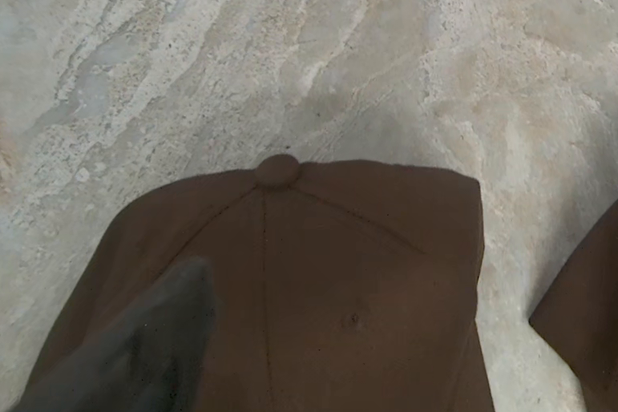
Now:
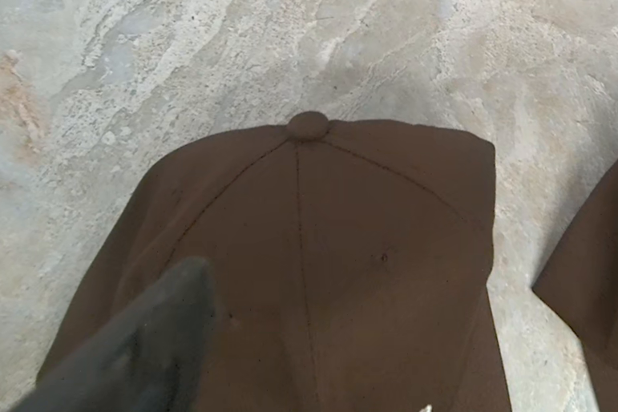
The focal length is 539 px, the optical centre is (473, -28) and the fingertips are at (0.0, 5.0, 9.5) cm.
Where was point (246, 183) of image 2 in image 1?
[210, 235]
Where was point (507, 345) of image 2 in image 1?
[498, 382]
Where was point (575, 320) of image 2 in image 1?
[572, 356]
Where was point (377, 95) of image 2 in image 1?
[362, 122]
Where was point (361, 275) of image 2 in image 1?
[329, 335]
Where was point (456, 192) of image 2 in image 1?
[430, 238]
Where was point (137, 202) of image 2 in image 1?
[107, 248]
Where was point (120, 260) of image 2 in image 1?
[88, 310]
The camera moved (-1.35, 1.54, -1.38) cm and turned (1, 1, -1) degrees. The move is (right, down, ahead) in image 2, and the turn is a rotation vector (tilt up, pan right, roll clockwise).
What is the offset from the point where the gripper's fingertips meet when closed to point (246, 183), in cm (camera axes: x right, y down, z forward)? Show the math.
In image 1: (210, 235)
Lens distortion: small
Corrected for the turn = (210, 235) rotated by (-1, -1, 1) degrees = (191, 244)
Parallax in y = 244 - 183 = 61 px
Pixels from centre = 244 - (-28) = 272 px
Depth = (focal length · move down - pixels from centre · move ahead) / parallax = (539 · 1.54 - 272 · (-1.38)) / 61 = (830.06 - (-375.36)) / 61 = 1205.42 / 61 = 19.8 cm
Right of the camera ≈ -8.3 cm
Down from the camera ≈ 7.2 cm
From the fingertips = (right, down, depth) - fingertips = (-8.3, 7.2, 19.8) - (0.0, 5.0, 9.5) = (-8.3, 2.2, 10.3) cm
Between the fingers? no
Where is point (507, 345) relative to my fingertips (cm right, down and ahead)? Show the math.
In image 1: (498, 382)
Lens distortion: small
Corrected for the turn = (498, 382) rotated by (-1, -1, 1) degrees = (482, 397)
Parallax in y = 397 - 345 = 52 px
Pixels from centre = 397 - (-28) = 425 px
Depth = (focal length · move down - pixels from centre · move ahead) / parallax = (539 · 1.54 - 425 · (-1.38)) / 52 = (830.06 - (-586.5)) / 52 = 1416.56 / 52 = 27.2 cm
Right of the camera ≈ 1.8 cm
Down from the camera ≈ 17.6 cm
From the fingertips = (right, down, depth) - fingertips = (1.8, 17.6, 27.2) - (0.0, 5.0, 9.5) = (1.8, 12.6, 17.7) cm
Between the fingers? no
